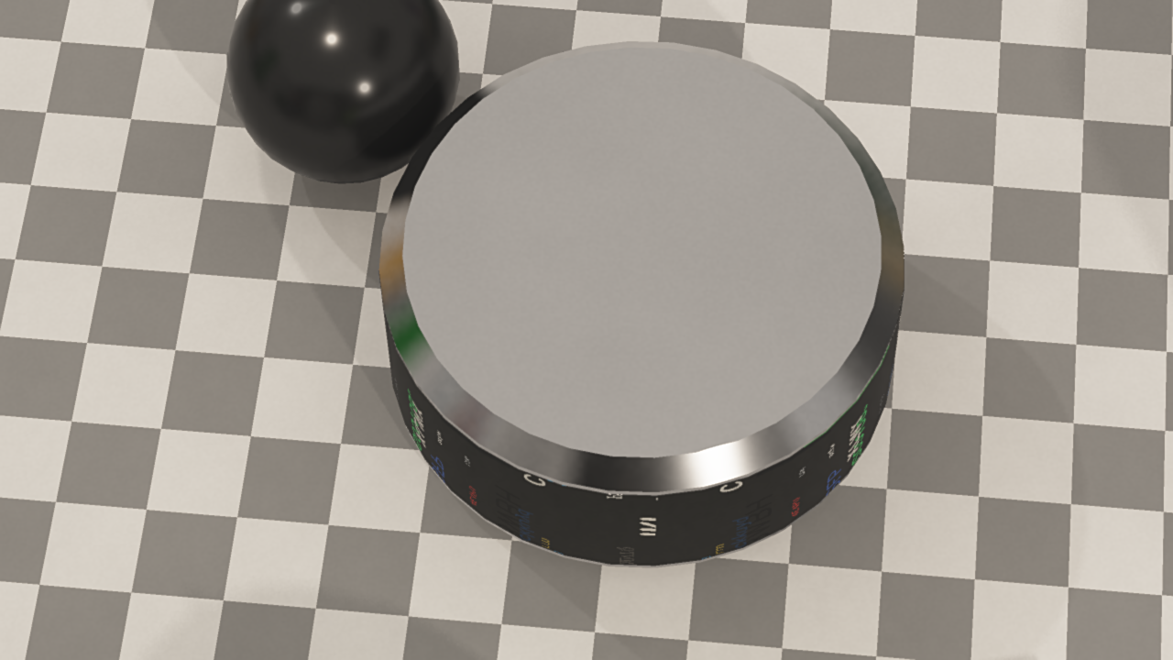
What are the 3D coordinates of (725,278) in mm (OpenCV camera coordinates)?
(22, -8, 548)

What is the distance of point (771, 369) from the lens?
54.0 cm

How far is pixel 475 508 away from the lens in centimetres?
56.1

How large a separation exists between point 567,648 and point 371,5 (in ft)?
0.366

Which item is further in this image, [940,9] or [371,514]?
[940,9]

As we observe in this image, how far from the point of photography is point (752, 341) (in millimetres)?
542

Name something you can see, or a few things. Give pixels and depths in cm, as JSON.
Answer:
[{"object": "can", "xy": [641, 302], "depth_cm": 54.6}]

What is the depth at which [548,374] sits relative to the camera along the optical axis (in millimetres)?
540

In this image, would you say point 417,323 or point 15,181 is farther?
point 15,181

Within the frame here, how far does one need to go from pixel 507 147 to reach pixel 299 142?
0.038 m

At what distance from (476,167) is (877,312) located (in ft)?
0.228

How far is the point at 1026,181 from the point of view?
598 millimetres

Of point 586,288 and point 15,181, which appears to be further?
point 15,181

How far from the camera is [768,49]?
612mm

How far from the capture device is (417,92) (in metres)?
0.573

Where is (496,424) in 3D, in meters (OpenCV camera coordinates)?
(-0.014, 0.015, 0.536)

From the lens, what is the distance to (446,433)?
0.545m

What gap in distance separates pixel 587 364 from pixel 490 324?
17mm
